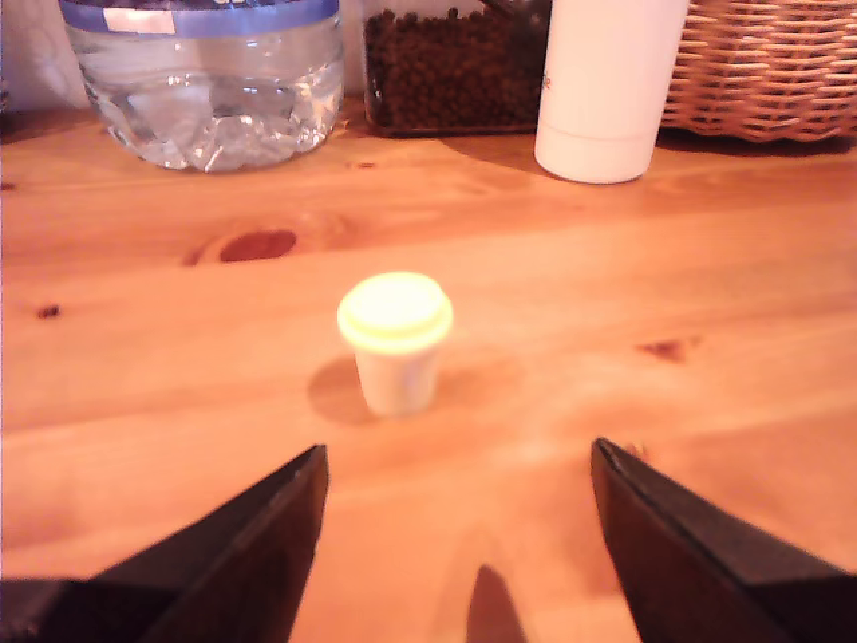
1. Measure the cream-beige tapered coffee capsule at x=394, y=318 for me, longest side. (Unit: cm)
4.8 cm or so.
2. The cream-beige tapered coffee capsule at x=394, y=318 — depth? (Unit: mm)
Somewhere near 183 mm.
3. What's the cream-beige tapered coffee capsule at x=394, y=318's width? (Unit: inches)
About 1.2 in across.
